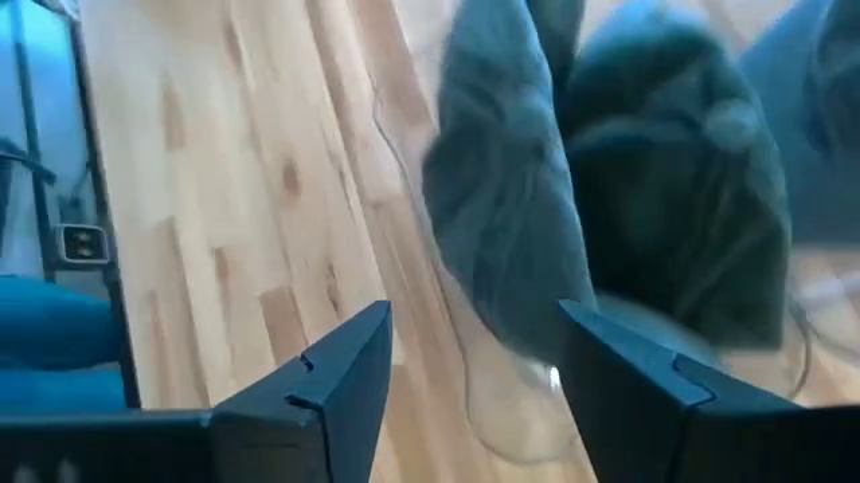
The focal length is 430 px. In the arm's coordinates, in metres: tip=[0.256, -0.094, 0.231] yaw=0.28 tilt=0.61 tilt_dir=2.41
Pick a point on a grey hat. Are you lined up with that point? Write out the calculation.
Grey hat: at (801, 62)
Where the gripper would land if it went straight down: (559, 309)
Offset right in the picture ~ 0.139 m
Offset up in the picture ~ 0.132 m
Picture right, in the arm's axes = (cos(yaw), sin(yaw)) = (cos(0.28), sin(0.28)) = (0.961, 0.276)
Picture up, in the arm's axes = (-sin(yaw), cos(yaw)) = (-0.276, 0.961)
Move = offset right * picture right + offset up * picture up = 0.139 * (0.961, 0.276) + 0.132 * (-0.276, 0.961) = (0.097, 0.165) m
Target = tip + move = (0.256, -0.094) + (0.097, 0.165) = (0.353, 0.071) m
Length of the move = sqrt(0.097**2 + 0.165**2) = 0.191 m
Lined up (within 0.02 m)? 0.191 >= 0.02, so no
